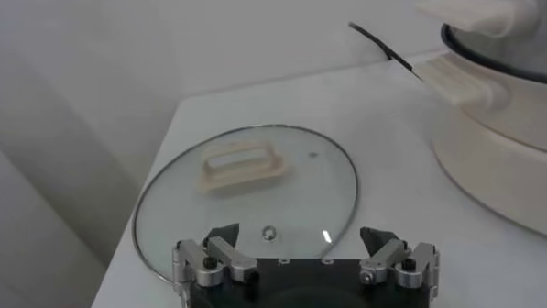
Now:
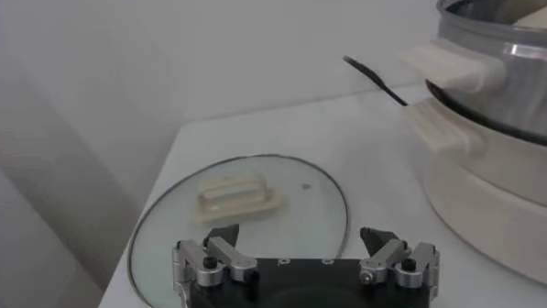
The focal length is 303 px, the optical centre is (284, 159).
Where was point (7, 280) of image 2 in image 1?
[10, 257]
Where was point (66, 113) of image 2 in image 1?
[61, 87]
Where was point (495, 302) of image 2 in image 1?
[513, 261]
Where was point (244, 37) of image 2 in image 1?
[244, 3]
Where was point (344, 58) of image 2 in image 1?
[350, 24]
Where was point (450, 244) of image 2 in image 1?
[464, 206]
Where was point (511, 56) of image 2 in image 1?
out of view
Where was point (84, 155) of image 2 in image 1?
[82, 132]
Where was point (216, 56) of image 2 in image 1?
[216, 25]
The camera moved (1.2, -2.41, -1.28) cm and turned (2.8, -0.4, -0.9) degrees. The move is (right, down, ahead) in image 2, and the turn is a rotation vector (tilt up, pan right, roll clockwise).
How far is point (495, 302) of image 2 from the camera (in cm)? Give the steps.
Same point in image 1: (513, 261)
Lens distortion: small
Corrected for the turn = (513, 261) rotated by (-2.8, 0.4, 0.9) degrees = (519, 282)
Parallax in x = 519 - 495 = 24 px
Pixels from centre = 519 - 284 = 235 px
Depth = (focal length × move right - pixels from centre × move ahead) / parallax = (303 × 1.2 - 235 × (-1.28)) / 24 = (363.6 - (-300.8)) / 24 = 664.4 / 24 = 27.7 cm
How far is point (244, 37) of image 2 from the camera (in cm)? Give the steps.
Same point in image 1: (244, 3)
Lens distortion: small
Corrected for the turn = (244, 3) rotated by (-2.8, 0.4, 0.9) degrees = (249, 21)
Parallax in y = 21 - 37 = -16 px
Pixels from centre = 21 - 159 = -138 px
Depth = (focal length × move down - pixels from centre × move ahead) / parallax = (303 × (-2.41) - (-138) × (-1.28)) / (-16) = (-730.23 - 176.64) / (-16) = -906.87 / (-16) = 56.7 cm
